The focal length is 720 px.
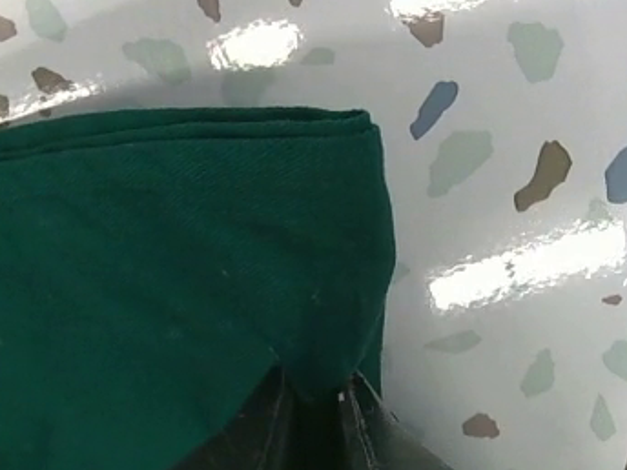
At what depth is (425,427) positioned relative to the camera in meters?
0.207

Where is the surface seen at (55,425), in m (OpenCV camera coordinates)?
(-0.063, 0.047, 0.172)

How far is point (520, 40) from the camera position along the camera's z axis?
0.177m

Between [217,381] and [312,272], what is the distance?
1.41 inches

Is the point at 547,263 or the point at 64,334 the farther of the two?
the point at 547,263

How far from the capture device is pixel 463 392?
20.4 cm

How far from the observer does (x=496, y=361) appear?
0.201 meters

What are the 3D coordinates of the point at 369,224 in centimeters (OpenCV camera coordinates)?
(1.3, -0.2, 16.4)

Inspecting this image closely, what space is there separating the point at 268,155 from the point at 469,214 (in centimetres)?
6.0

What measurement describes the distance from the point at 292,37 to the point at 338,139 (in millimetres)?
30

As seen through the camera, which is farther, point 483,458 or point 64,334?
point 483,458

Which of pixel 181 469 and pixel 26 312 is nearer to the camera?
pixel 181 469

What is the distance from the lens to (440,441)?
208 mm

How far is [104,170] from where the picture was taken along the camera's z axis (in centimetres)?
16.0

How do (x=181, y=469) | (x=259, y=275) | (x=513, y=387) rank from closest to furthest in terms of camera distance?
(x=181, y=469)
(x=259, y=275)
(x=513, y=387)

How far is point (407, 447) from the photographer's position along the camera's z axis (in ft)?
0.317

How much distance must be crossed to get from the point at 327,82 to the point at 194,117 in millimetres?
34

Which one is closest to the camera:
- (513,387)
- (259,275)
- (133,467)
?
(259,275)

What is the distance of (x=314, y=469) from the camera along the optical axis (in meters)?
0.142

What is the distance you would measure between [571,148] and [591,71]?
0.019 meters

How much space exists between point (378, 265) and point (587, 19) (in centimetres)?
7.9

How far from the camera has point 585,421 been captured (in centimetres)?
20.5

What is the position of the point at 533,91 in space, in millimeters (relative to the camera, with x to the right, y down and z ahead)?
(54, -35, 180)
